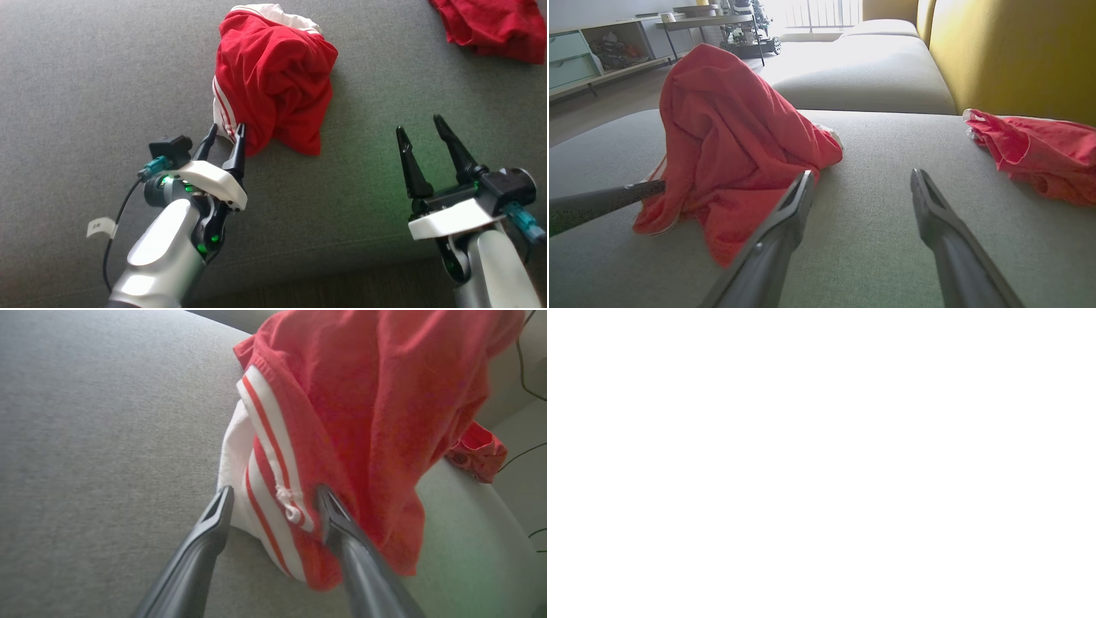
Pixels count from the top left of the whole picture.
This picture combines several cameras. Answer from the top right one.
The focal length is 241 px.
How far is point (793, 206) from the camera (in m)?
0.087
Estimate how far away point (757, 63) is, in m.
2.566
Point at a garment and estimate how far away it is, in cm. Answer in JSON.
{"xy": [731, 146], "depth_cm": 20.6}
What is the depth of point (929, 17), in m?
1.525
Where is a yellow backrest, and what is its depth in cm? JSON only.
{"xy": [1033, 34], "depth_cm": 46.4}
